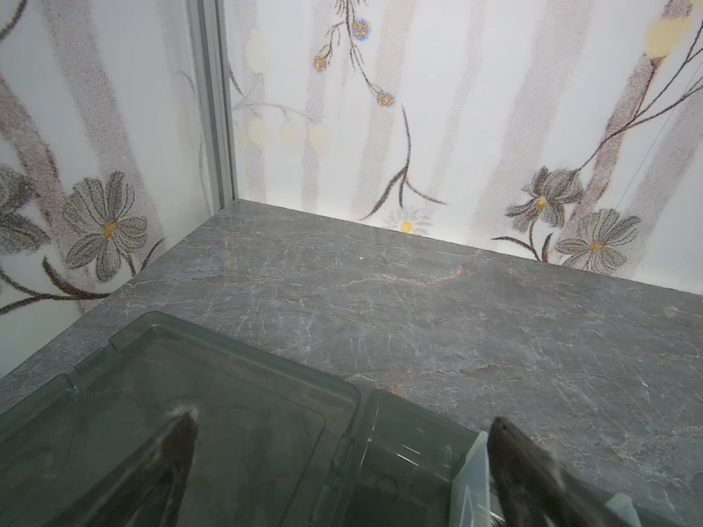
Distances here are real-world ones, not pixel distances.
The segment joining the spot at pixel x=429, y=181 and the spot at pixel x=512, y=348 has a length of 25.8 centimeters.
Judging by eye, the spot at pixel x=429, y=181 is 46.0 centimeters from the camera.
The distance between the lens and the spot at pixel x=588, y=426 is 24.3 centimeters.
For the spot at pixel x=620, y=230 versus the spot at pixel x=641, y=27, closer to the camera is the spot at pixel x=641, y=27.
Seen from the camera, the spot at pixel x=672, y=220 lies at a depth of 43.6 centimeters.
The camera is separated from the spot at pixel x=299, y=19 by 38.1 centimeters.
The spot at pixel x=299, y=19 lies at a distance from the spot at pixel x=672, y=220 of about 58.0 centimeters.
